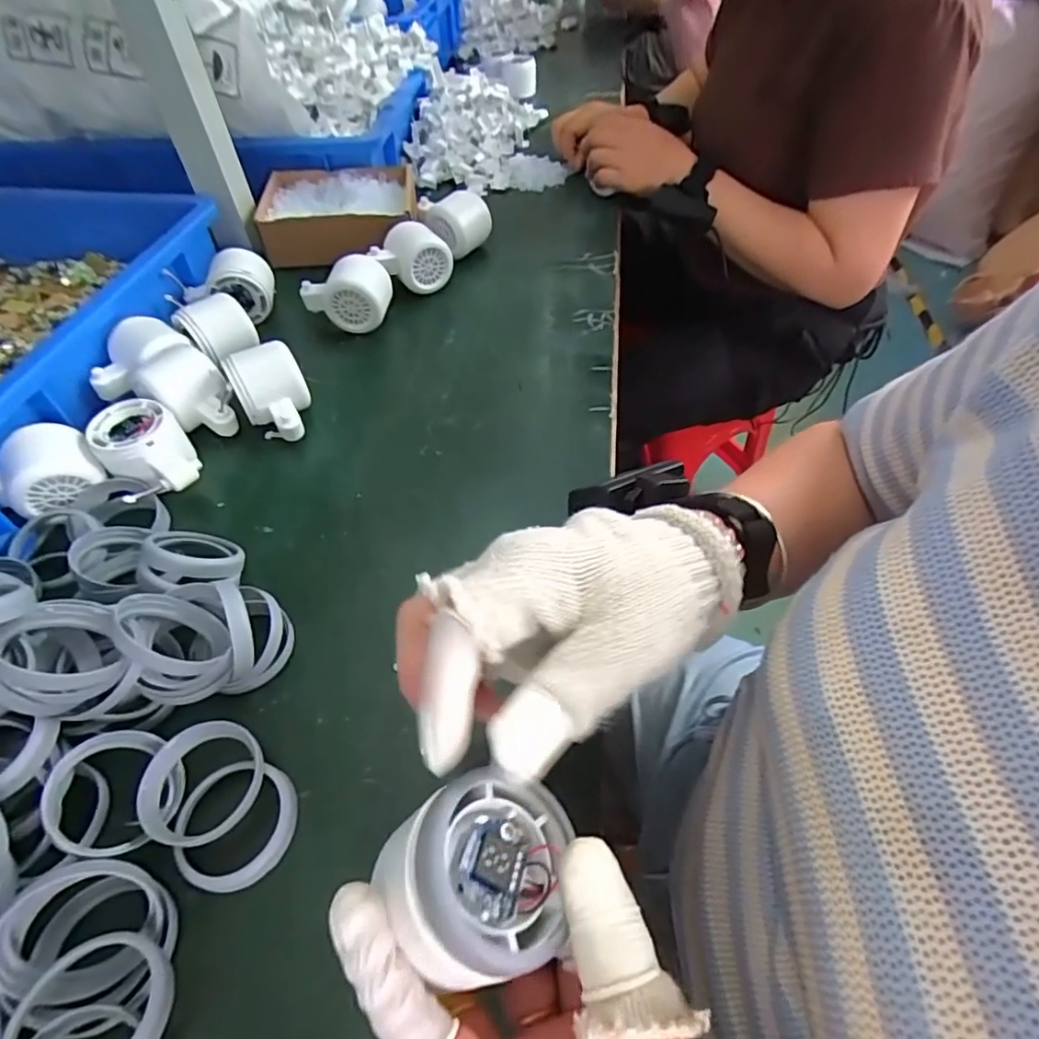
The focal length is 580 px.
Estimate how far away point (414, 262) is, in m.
0.583
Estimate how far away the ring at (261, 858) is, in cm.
29.5
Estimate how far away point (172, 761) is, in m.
0.295
